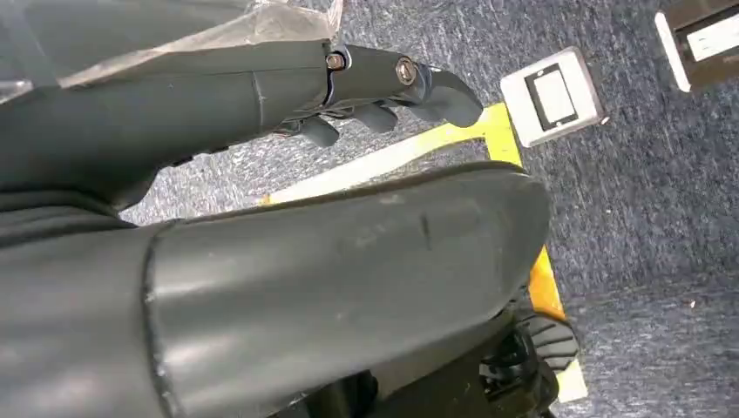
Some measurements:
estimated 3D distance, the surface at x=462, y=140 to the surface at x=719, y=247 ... 13.5 inches.
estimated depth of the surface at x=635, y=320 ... 20.2 inches.
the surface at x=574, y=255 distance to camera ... 20.5 inches.
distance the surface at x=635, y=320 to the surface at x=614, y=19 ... 15.5 inches.
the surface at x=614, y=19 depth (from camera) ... 18.1 inches.
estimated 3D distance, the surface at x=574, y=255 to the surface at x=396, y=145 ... 11.6 inches.
